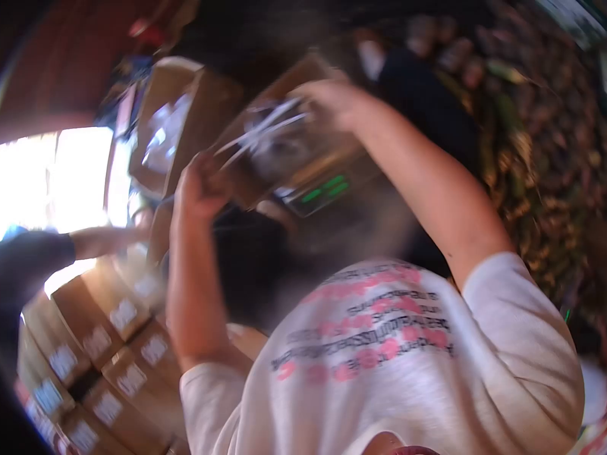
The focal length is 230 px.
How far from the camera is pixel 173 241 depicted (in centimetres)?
29.3

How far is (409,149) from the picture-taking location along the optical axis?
0.728 ft

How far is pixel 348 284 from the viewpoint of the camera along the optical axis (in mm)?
294

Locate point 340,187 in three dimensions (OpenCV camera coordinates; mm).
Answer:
(101, -111, 635)

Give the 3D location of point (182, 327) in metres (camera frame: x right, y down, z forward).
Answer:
(-0.167, 0.133, 0.265)

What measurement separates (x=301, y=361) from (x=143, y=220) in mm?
876

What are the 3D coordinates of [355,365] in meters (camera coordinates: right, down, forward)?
(0.046, 0.132, 0.191)

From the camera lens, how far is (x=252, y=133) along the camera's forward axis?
335mm

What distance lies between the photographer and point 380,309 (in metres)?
0.230

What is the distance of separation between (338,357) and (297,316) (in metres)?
0.077

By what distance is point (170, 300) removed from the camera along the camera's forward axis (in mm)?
279

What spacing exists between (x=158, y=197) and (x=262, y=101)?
411mm

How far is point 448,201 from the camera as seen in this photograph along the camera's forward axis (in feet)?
0.675

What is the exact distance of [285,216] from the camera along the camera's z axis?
658 millimetres

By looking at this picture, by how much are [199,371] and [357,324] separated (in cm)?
20.4

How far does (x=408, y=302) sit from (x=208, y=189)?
0.302 m

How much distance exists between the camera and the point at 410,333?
180 millimetres
